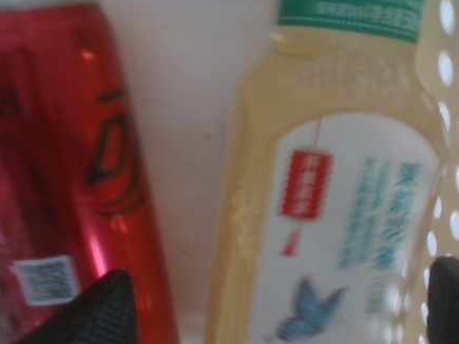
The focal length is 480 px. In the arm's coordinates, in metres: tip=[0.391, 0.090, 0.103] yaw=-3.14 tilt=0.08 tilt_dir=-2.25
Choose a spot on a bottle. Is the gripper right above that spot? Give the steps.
Bottle: pixel (337, 148)
Going straight down, the gripper lands at: (275, 235)
Error right in the image ≈ 0.020 m
Error up in the image ≈ 0.029 m
Image right, in the arm's axes = (cos(yaw), sin(yaw)) = (cos(-3.14), sin(-3.14)) = (-1.000, -0.002)
Image up, in the arm's axes = (-sin(yaw), cos(yaw)) = (0.002, -1.000)
Move = error right × image right + error up × image up = 0.020 × (-1.000, -0.002) + 0.029 × (0.002, -1.000) = (-0.020, -0.029) m
New position = tip + move = (0.391, 0.090) + (-0.020, -0.029) = (0.371, 0.061) m
Length of the move = √((-0.020)² + (-0.029)²) = 0.035 m
Lined up (within 0.02 m)? 0.035 ≥ 0.02, so no
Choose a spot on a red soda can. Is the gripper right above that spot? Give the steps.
Red soda can: pixel (34, 139)
Going straight down, the gripper lands at: (275, 235)
Error right in the image ≈ -0.079 m
Error up in the image ≈ 0.032 m
Image right, in the arm's axes = (cos(yaw), sin(yaw)) = (cos(-3.14), sin(-3.14)) = (-1.000, -0.002)
Image up, in the arm's axes = (-sin(yaw), cos(yaw)) = (0.002, -1.000)
Move = error right × image right + error up × image up = -0.079 × (-1.000, -0.002) + 0.032 × (0.002, -1.000) = (0.079, -0.032) m
New position = tip + move = (0.391, 0.090) + (0.079, -0.032) = (0.470, 0.058) m
Length of the move = √(0.079² + (-0.032)²) = 0.085 m
Lined up (within 0.02 m)? 0.085 ≥ 0.02, so no
